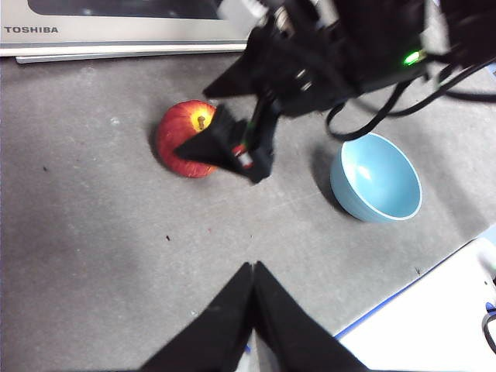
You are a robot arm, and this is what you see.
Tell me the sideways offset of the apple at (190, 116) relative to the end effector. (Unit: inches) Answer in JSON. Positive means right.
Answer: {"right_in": -2.5}
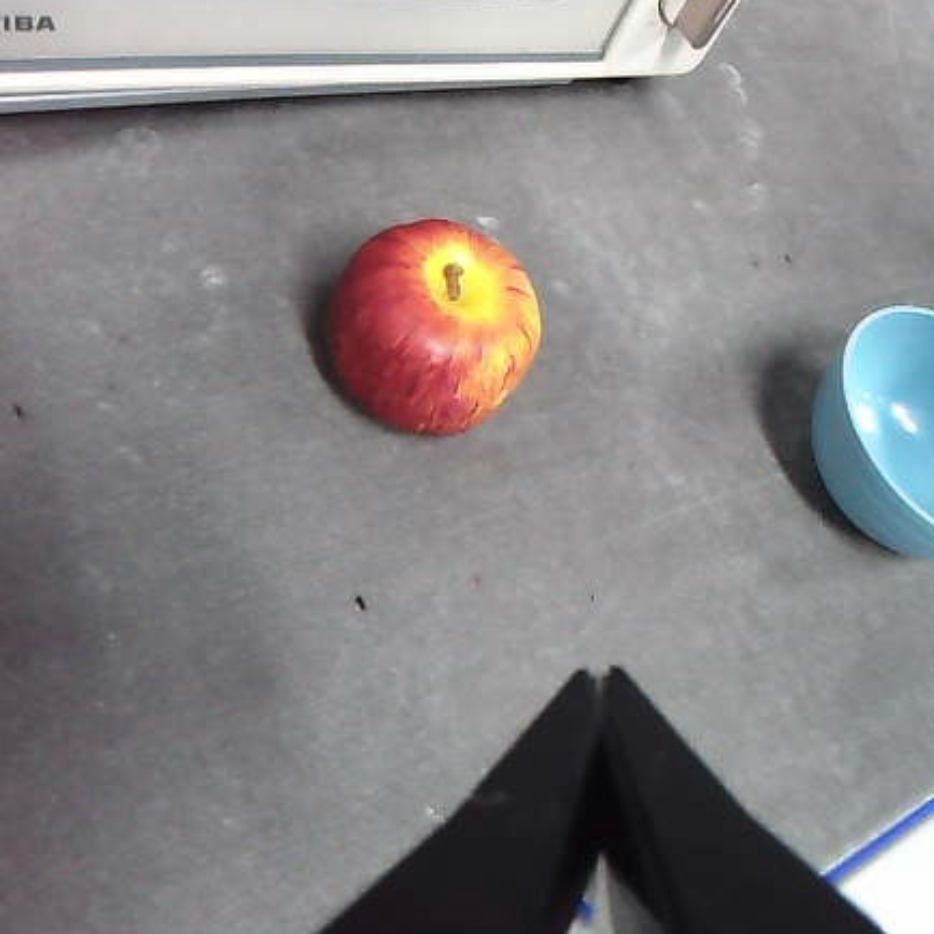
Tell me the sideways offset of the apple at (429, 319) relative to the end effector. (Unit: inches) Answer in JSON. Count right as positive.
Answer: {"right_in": -2.4}
